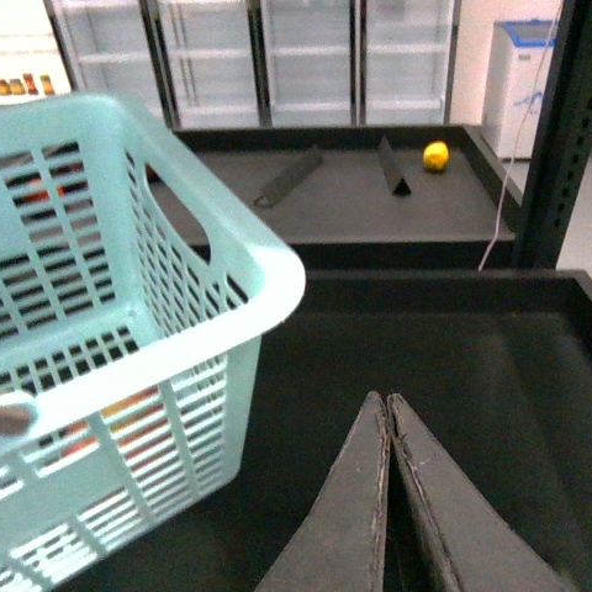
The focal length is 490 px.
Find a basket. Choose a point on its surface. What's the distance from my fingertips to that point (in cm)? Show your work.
Where the fingertips would meet: pixel (383, 412), depth ≈ 10.0 cm
Basket: pixel (88, 311), depth ≈ 43.4 cm
Ahead = object depth - fingertip depth = 43.4 - 10.0 = 33.4 cm
Right of the fingertips ≈ -23.6 cm
Down from the fingertips ≈ -1.4 cm
Distance = sqrt(ahead^2 + right^2 + down^2) = sqrt(33.4^2 + (-23.6)^2 + (-1.4)^2) = 40.9 cm
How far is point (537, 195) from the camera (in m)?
0.77
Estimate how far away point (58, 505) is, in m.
0.22
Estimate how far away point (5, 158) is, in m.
0.35
